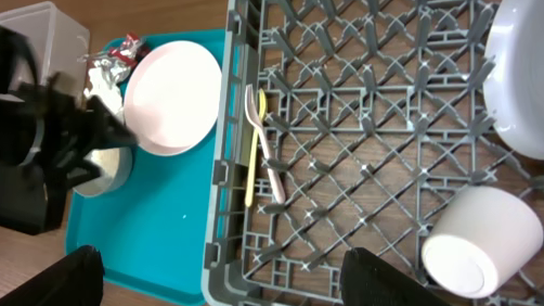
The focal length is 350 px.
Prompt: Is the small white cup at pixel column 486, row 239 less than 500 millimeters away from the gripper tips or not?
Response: yes

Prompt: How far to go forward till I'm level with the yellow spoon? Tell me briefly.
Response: Still 390 millimeters.

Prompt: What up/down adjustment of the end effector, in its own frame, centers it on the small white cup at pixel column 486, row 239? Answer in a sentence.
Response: The gripper should go 121 millimeters down.

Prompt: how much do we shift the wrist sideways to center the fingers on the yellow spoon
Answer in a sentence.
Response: My estimate is 52 millimeters to the right.

